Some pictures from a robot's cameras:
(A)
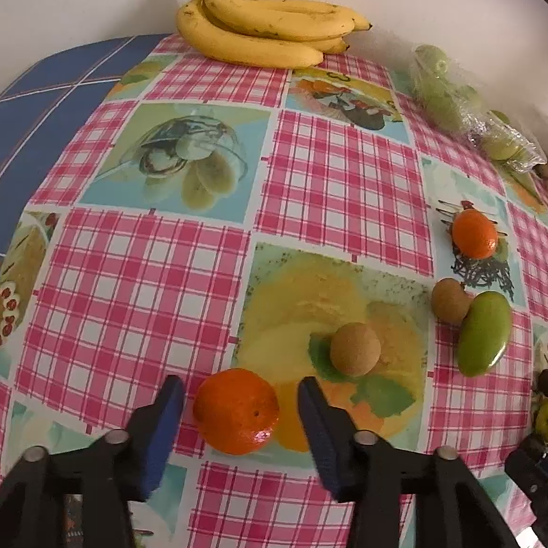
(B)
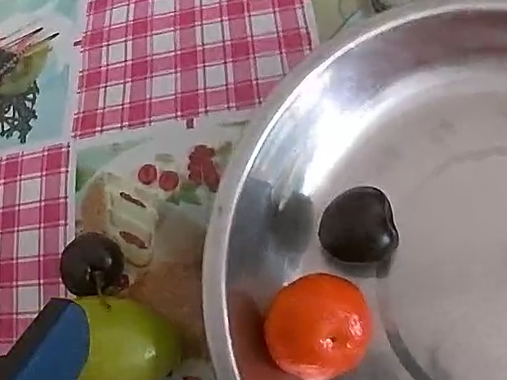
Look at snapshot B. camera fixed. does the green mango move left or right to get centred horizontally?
right
